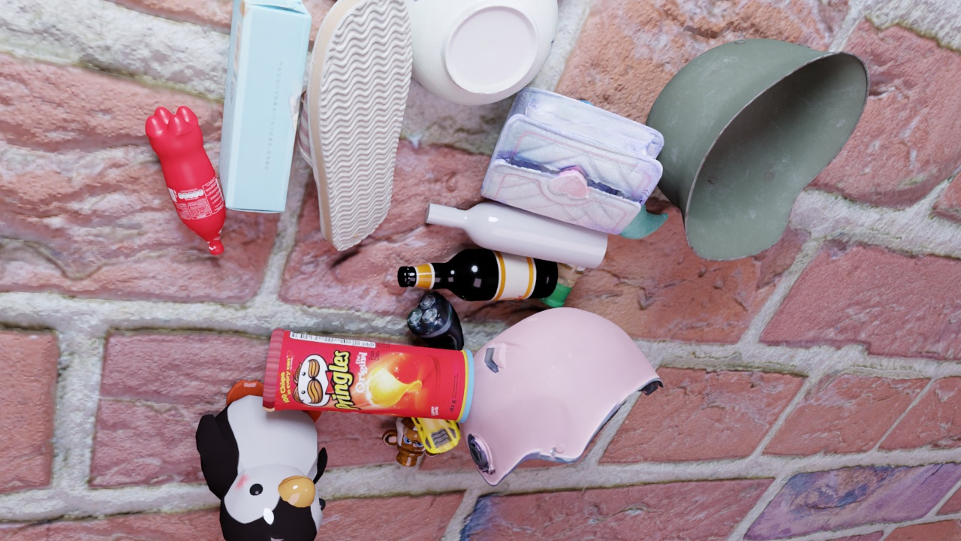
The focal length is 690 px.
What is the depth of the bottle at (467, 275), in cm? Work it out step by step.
Edges: (396, 275), (557, 274)
Physical size across the view ≈ 18.0 cm
Size in pixels = √((557 - 396)² + (275 - 274)²) = 161 px
Distance from the camera = focal length · physical size / size in pixels = 690 · 18.0 / 161 = 77.1 cm
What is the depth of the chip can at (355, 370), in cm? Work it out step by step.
Edges: (265, 367), (473, 392)
Physical size across the view ≈ 22.6 cm
Size in pixels = √((473 - 265)² + (392 - 367)²) = 209 px
Distance from the camera = focal length · physical size / size in pixels = 690 · 22.6 / 209 = 74.6 cm
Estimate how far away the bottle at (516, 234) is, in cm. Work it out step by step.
Edges: (428, 206), (604, 256)
Physical size across the view ≈ 20.0 cm
Size in pixels = √((604 - 428)² + (256 - 206)²) = 183 px
Distance from the camera = focal length · physical size / size in pixels = 690 · 20.0 / 183 = 75.4 cm
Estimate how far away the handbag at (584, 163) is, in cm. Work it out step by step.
Edges: (488, 164), (666, 218)
Physical size across the view ≈ 18.6 cm
Size in pixels = √((666 - 488)² + (218 - 164)²) = 186 px
Distance from the camera = focal length · physical size / size in pixels = 690 · 18.6 / 186 = 69.0 cm
